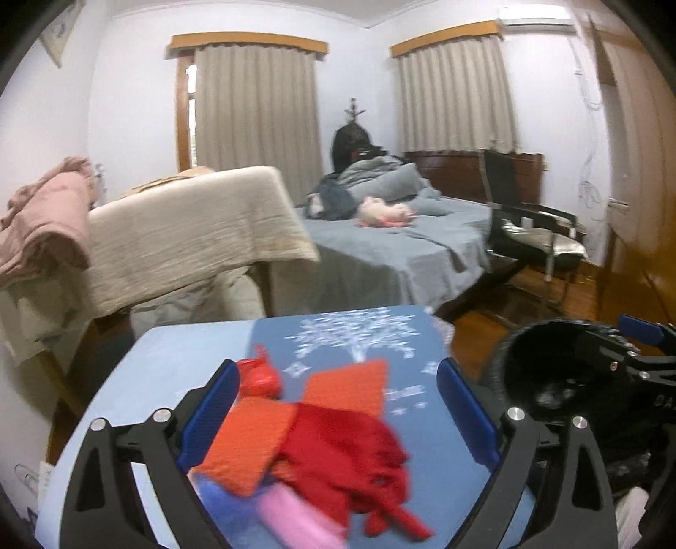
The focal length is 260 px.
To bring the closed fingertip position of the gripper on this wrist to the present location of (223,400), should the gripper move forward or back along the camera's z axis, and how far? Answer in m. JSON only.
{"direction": "back", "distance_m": 0.044}

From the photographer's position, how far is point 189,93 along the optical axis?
5.579ft

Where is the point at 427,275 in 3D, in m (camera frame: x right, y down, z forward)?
(0.350, -0.050, 0.978)

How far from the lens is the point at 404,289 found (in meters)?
0.863

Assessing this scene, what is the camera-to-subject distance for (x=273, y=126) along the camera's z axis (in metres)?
2.314

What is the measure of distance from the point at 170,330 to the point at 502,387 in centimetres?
57.8

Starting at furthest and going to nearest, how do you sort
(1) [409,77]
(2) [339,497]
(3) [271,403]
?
(1) [409,77]
(3) [271,403]
(2) [339,497]

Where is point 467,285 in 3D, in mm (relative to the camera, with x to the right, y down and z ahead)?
(648, -10, 1182)

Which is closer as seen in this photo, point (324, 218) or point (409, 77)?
point (324, 218)

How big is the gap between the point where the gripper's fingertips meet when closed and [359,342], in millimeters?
273

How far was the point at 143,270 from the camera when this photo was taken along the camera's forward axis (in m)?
0.529

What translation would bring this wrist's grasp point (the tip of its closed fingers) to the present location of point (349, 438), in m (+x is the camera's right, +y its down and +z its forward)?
(0.010, 0.095, 0.066)

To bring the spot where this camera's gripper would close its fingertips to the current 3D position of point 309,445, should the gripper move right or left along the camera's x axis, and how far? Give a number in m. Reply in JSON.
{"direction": "left", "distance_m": 0.026}

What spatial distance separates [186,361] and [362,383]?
0.978 feet

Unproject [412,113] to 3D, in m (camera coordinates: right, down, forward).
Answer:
(0.894, -2.111, 2.525)

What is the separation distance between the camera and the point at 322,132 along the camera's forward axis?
2701 mm

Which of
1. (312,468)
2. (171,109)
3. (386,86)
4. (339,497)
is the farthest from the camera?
(386,86)

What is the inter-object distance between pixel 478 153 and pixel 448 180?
0.513 metres

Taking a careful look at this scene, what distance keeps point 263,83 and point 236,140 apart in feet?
2.436

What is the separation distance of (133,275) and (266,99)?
8.385ft

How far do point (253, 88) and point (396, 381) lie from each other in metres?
2.929

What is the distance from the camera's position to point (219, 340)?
16.37 inches

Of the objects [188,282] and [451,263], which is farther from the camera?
[451,263]

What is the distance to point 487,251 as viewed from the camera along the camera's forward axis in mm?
1227

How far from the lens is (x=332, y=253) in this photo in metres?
1.146

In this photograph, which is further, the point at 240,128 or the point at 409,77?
the point at 409,77

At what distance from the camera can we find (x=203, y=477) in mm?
142
